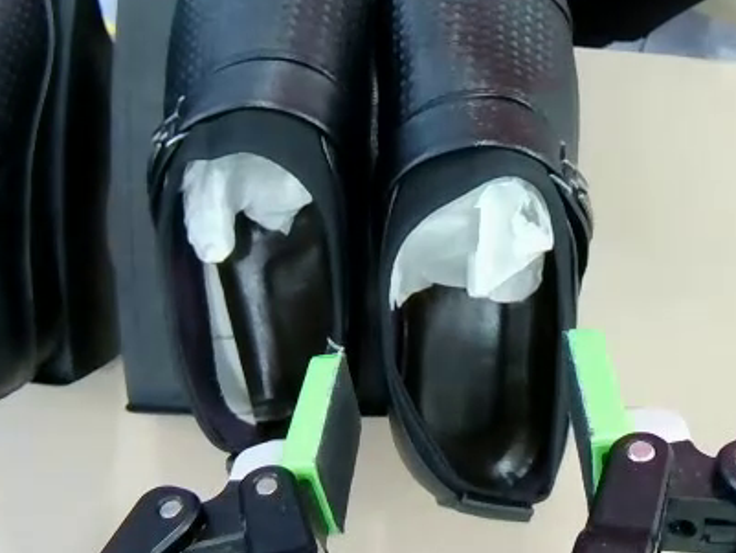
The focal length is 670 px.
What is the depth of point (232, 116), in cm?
20.1
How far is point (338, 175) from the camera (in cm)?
21.9
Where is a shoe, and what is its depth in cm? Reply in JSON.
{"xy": [263, 136], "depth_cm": 20.0}
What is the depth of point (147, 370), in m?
0.289
